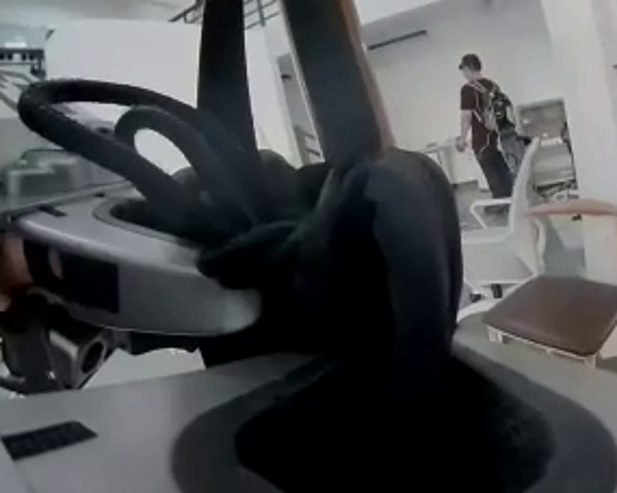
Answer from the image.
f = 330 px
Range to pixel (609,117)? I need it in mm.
Around 721 millimeters.
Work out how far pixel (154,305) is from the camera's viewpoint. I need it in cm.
Maybe 11.2 centimeters.
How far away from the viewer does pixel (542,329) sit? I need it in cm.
Pixel (542,329) sits about 86.9 centimeters away.
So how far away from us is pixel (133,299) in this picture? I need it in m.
I'd estimate 0.112 meters.
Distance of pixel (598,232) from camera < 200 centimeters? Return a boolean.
true
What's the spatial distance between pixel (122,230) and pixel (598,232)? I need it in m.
1.392 meters
